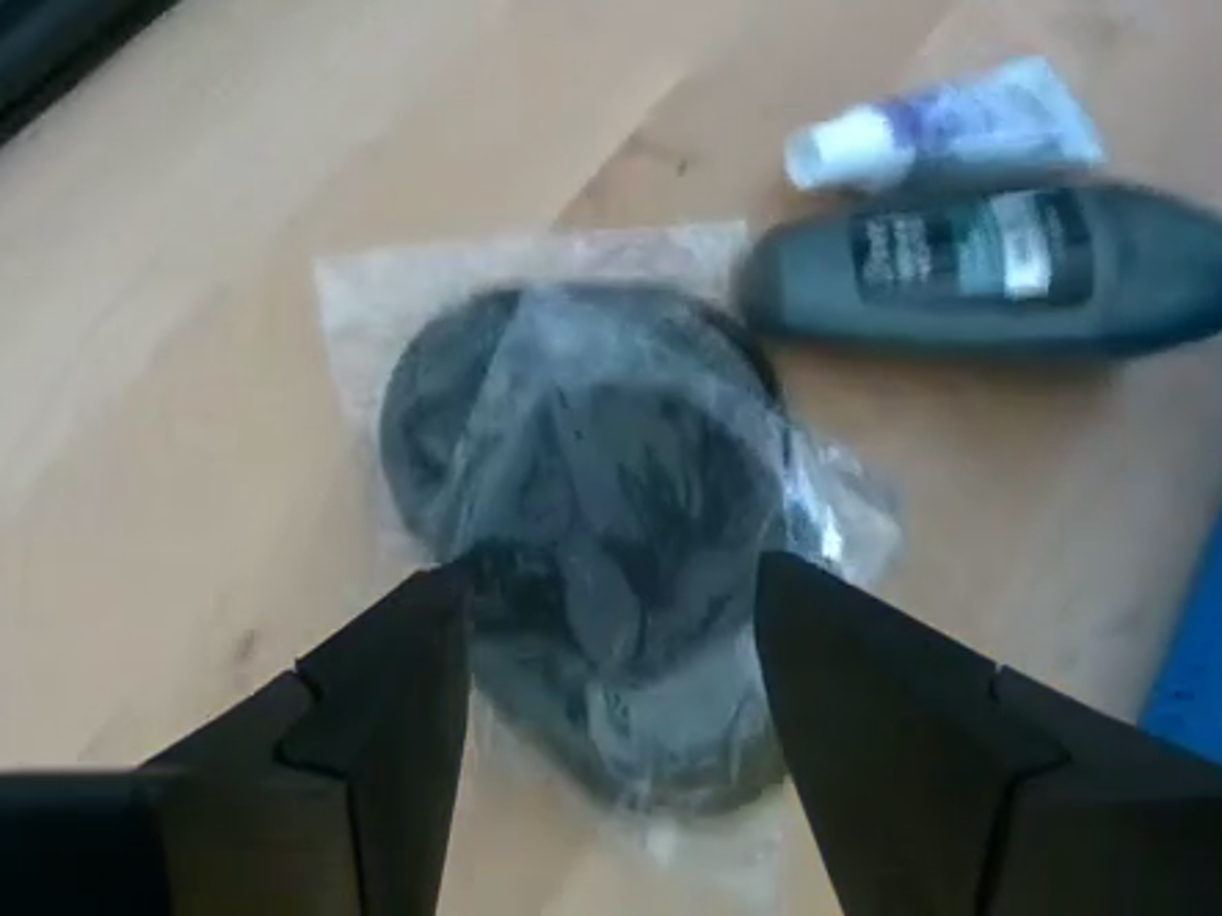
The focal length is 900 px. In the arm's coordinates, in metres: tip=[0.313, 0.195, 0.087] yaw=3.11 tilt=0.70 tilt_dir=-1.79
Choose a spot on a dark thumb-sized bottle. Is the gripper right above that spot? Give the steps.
Dark thumb-sized bottle: pixel (1085, 269)
Where the gripper would land: (520, 647)
Offset right in the picture ≈ 0.121 m
Offset up in the picture ≈ 0.079 m
Picture right, in the arm's axes = (cos(yaw), sin(yaw)) = (cos(3.11), sin(3.11)) = (-1.000, 0.032)
Picture up, in the arm's axes = (-sin(yaw), cos(yaw)) = (-0.032, -1.000)
Move = offset right · picture right + offset up · picture up = 0.121 · (-1.000, 0.032) + 0.079 · (-0.032, -1.000) = (-0.124, -0.075) m
Goal = tip + move = (0.313, 0.195) + (-0.124, -0.075) = (0.189, 0.120) m
Length of the move = √((-0.124)² + (-0.075)²) = 0.145 m
Lined up (within 0.02 m)? 0.145 ≥ 0.02, so no
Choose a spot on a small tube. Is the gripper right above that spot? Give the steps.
Small tube: pixel (994, 128)
Where the gripper would land: (520, 647)
Offset right in the picture ≈ 0.124 m
Offset up in the picture ≈ 0.132 m
Picture right, in the arm's axes = (cos(yaw), sin(yaw)) = (cos(3.11), sin(3.11)) = (-1.000, 0.032)
Picture up, in the arm's axes = (-sin(yaw), cos(yaw)) = (-0.032, -1.000)
Move = offset right · picture right + offset up · picture up = 0.124 · (-1.000, 0.032) + 0.132 · (-0.032, -1.000) = (-0.128, -0.128) m
Goal = tip + move = (0.313, 0.195) + (-0.128, -0.128) = (0.185, 0.067) m
Length of the move = √((-0.128)² + (-0.128)²) = 0.181 m
Lined up (within 0.02 m)? 0.181 ≥ 0.02, so no
